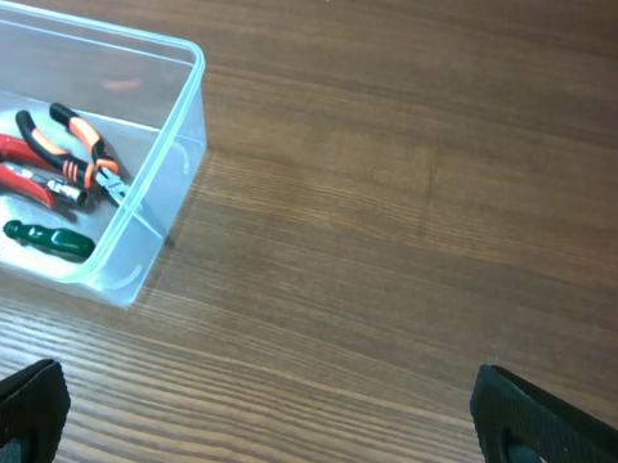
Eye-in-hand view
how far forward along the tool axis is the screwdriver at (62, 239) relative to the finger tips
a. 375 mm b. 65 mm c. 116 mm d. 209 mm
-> d
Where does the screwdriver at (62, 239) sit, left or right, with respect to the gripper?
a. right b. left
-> b
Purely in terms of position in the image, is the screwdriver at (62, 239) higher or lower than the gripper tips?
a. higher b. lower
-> a
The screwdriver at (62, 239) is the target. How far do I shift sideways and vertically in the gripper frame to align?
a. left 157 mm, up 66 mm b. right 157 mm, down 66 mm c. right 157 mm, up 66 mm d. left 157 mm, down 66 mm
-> d
